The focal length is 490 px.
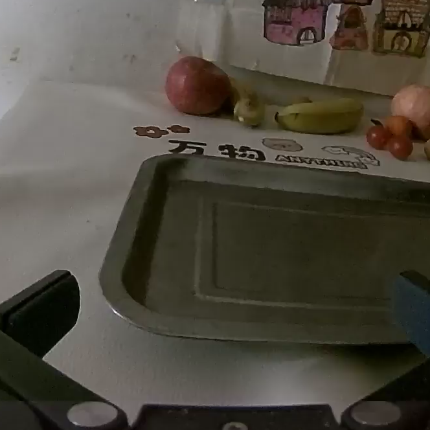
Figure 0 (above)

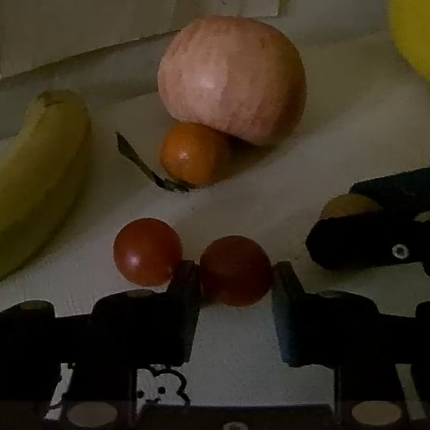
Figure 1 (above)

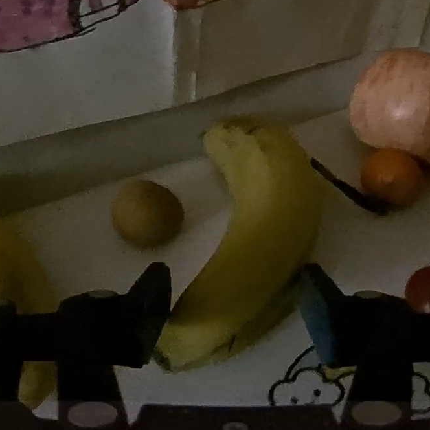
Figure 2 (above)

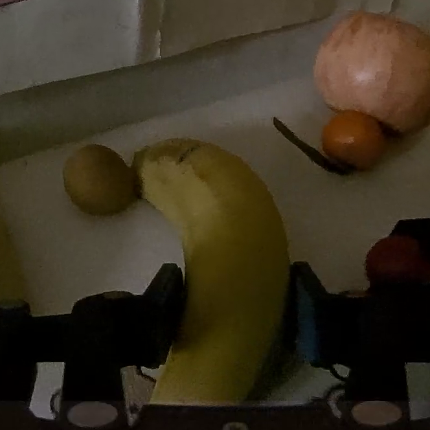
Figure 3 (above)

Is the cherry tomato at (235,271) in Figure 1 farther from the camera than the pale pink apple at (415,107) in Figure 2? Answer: No
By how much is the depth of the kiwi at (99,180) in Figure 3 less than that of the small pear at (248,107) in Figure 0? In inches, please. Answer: 12.1
